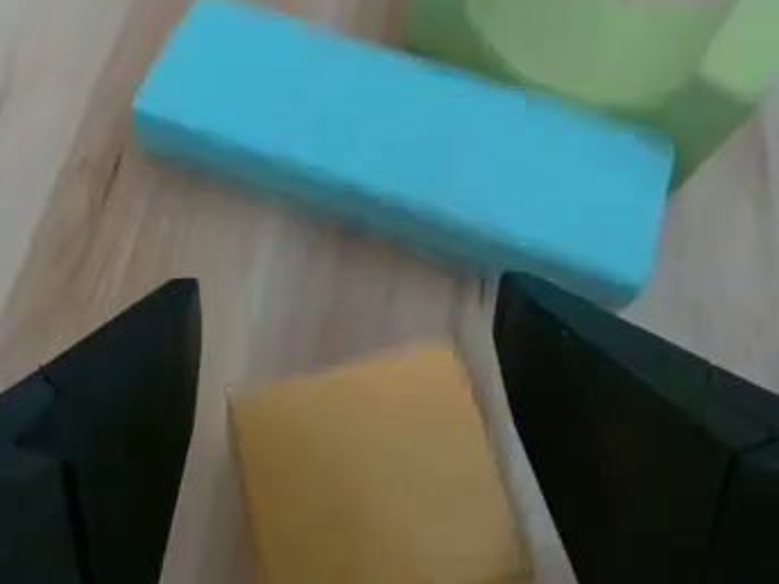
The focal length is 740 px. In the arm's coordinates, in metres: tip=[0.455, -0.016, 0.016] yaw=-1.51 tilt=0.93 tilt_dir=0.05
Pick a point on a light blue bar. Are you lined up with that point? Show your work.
Light blue bar: pixel (408, 157)
Going straight down, the gripper lands at: (348, 338)
Offset right in the image ≈ 0.010 m
Offset up in the image ≈ 0.024 m
Image right, in the arm's axes = (cos(yaw), sin(yaw)) = (cos(-1.51), sin(-1.51)) = (0.061, -0.998)
Image up, in the arm's axes = (-sin(yaw), cos(yaw)) = (0.998, 0.061)
Move = offset right * image right + offset up * image up = 0.010 * (0.061, -0.998) + 0.024 * (0.998, 0.061) = (0.025, -0.009) m
Target = tip + move = (0.455, -0.016) + (0.025, -0.009) = (0.480, -0.025) m
Distance to move = sqrt(0.025^2 + (-0.009)^2) = 0.027 m
Lined up (within 0.02 m)? 0.027 >= 0.02, so no
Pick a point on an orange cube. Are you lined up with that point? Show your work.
Orange cube: pixel (372, 458)
Going straight down, the gripper lands at: (348, 338)
Offset right in the image ≈ -0.001 m
Offset up in the image ≈ -0.025 m
Image right, in the arm's axes = (cos(yaw), sin(yaw)) = (cos(-1.51), sin(-1.51)) = (0.061, -0.998)
Image up, in the arm's axes = (-sin(yaw), cos(yaw)) = (0.998, 0.061)
Move = offset right * image right + offset up * image up = -0.001 * (0.061, -0.998) + (-0.025) * (0.998, 0.061) = (-0.025, -0.001) m
Target = tip + move = (0.455, -0.016) + (-0.025, -0.001) = (0.430, -0.017) m
Distance to move = sqrt((-0.025)^2 + (-0.001)^2) = 0.025 m
Lined up (within 0.02 m)? 0.025 >= 0.02, so no
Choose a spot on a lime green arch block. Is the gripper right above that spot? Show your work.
Lime green arch block: pixel (601, 10)
Going straight down, the gripper lands at: (348, 338)
Offset right in the image ≈ 0.054 m
Offset up in the image ≈ 0.067 m
Image right, in the arm's axes = (cos(yaw), sin(yaw)) = (cos(-1.51), sin(-1.51)) = (0.061, -0.998)
Image up, in the arm's axes = (-sin(yaw), cos(yaw)) = (0.998, 0.061)
Move = offset right * image right + offset up * image up = 0.054 * (0.061, -0.998) + 0.067 * (0.998, 0.061) = (0.070, -0.050) m
Target = tip + move = (0.455, -0.016) + (0.070, -0.050) = (0.525, -0.066) m
Distance to move = sqrt(0.070^2 + (-0.050)^2) = 0.086 m
Lined up (within 0.02 m)? 0.086 >= 0.02, so no
